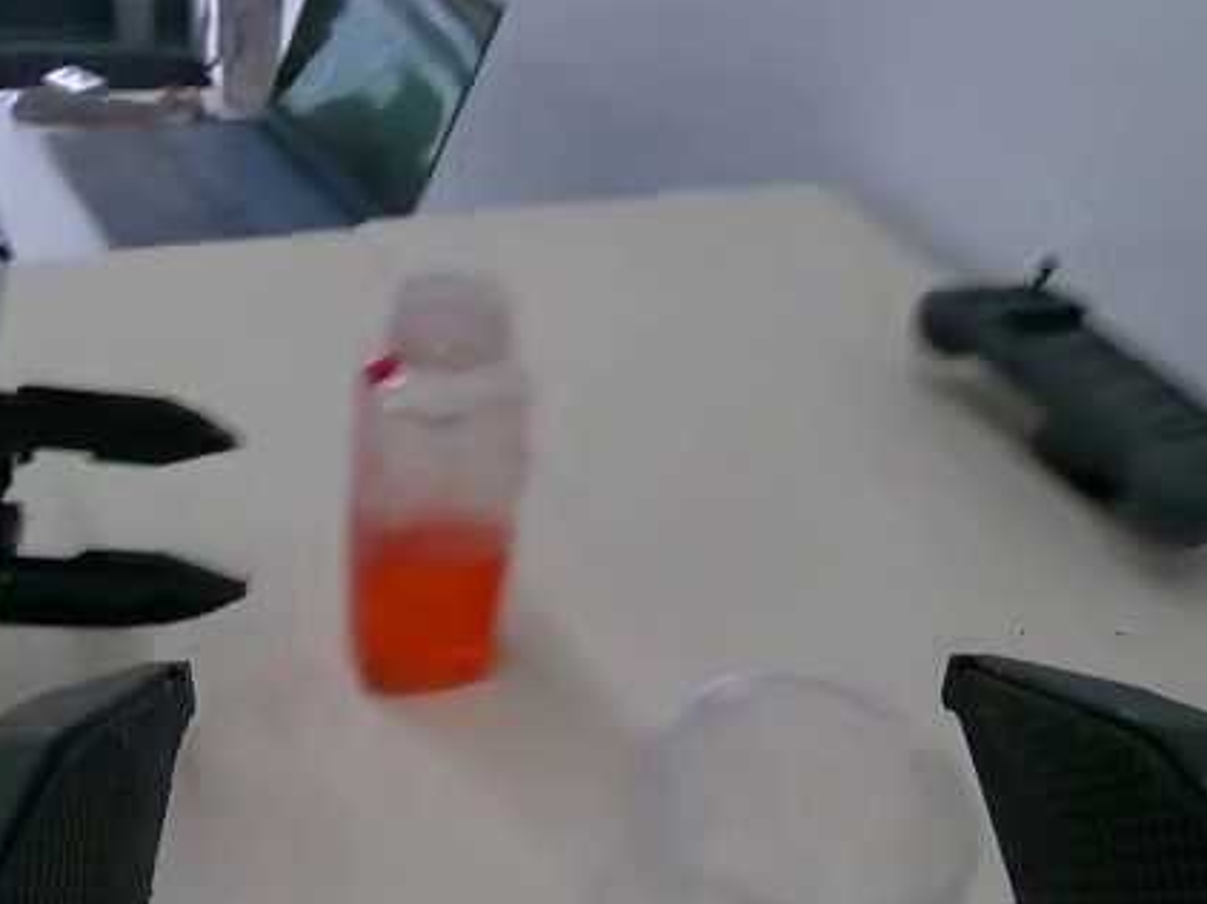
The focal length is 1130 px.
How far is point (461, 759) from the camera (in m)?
0.41
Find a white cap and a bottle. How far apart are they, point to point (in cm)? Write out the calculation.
White cap: pixel (453, 316), depth: about 36.8 cm
Bottle: pixel (447, 404), depth: about 36.4 cm
Offset in the image plane: about 3.0 cm
Depth offset = 36.8 - 36.4 = 0.4 cm
Distance = sqrt(offset in the image plane^2 + depth offset^2) = sqrt(3.0^2 + 0.4^2) = 3.0 cm
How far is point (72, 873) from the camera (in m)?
0.07
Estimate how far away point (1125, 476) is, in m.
0.55
